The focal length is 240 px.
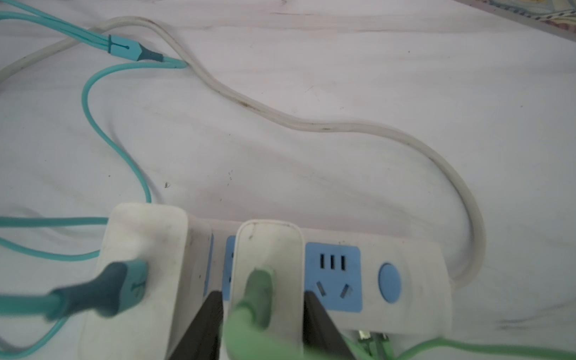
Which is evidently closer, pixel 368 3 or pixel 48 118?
pixel 48 118

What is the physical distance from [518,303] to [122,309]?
0.803 ft

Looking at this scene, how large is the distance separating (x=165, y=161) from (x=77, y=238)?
0.258 feet

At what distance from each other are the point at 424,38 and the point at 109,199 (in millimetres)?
308

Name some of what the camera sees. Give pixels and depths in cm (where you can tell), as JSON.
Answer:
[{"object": "round blue button", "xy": [389, 283], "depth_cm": 14.8}, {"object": "teal cable", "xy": [119, 150]}, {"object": "white strip", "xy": [407, 256], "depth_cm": 15.4}, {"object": "green cable", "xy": [486, 349]}]

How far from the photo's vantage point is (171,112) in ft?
0.613

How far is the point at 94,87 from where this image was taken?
0.600 feet

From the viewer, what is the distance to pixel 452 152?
0.691ft

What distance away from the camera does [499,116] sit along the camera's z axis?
0.743 feet

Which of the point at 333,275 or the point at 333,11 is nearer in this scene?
the point at 333,275

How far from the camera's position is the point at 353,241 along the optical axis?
0.151m

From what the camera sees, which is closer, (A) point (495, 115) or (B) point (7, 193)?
(B) point (7, 193)

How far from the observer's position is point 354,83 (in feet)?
0.710

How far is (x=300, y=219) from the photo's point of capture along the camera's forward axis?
0.588 ft

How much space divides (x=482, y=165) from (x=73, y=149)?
1.072 ft

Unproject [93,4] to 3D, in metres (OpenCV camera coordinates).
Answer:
(-0.187, -0.157, 0.204)

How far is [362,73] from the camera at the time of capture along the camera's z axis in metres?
0.221

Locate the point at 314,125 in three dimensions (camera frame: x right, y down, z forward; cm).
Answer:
(2.1, -4.3, 20.0)
